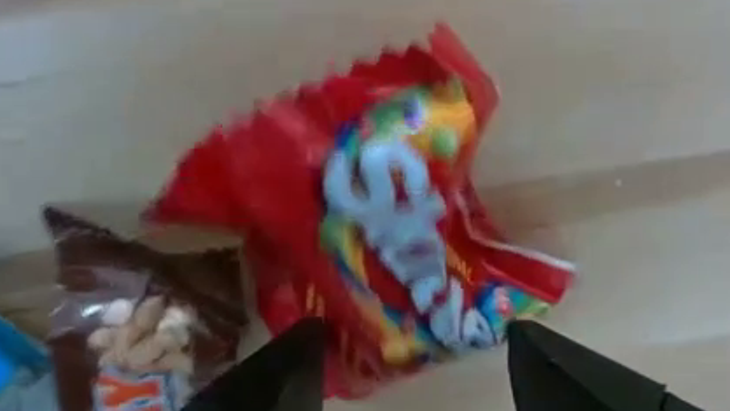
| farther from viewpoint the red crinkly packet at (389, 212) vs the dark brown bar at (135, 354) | the dark brown bar |
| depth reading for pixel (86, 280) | 10.8 cm |
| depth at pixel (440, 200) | 8.8 cm |
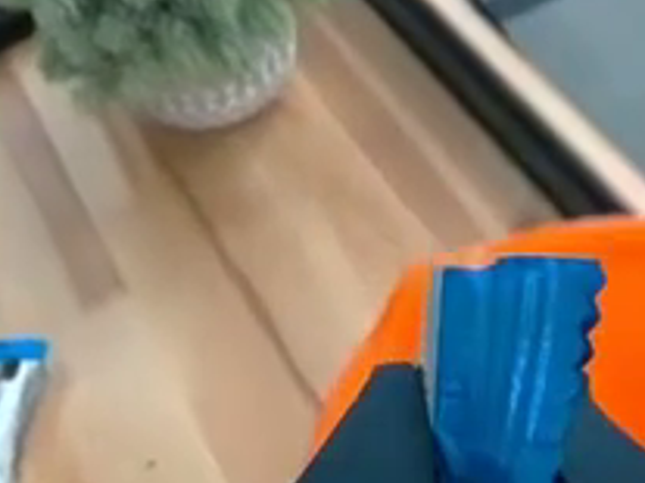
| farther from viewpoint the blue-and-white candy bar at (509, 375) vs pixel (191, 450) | pixel (191, 450) |
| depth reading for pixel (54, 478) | 43.6 cm |
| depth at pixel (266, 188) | 50.2 cm |
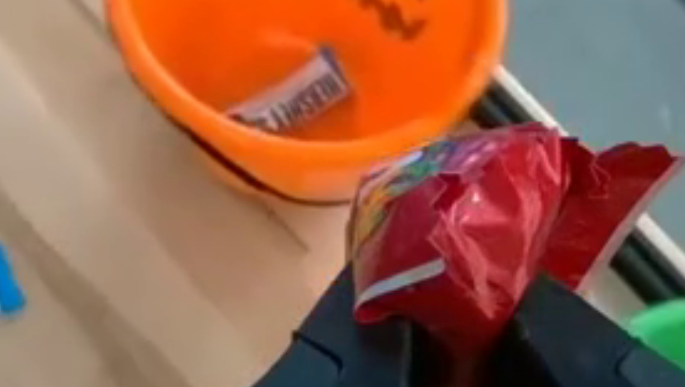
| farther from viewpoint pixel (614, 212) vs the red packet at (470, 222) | pixel (614, 212) |
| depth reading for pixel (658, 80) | 154.7 cm |
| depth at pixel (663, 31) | 159.8 cm |
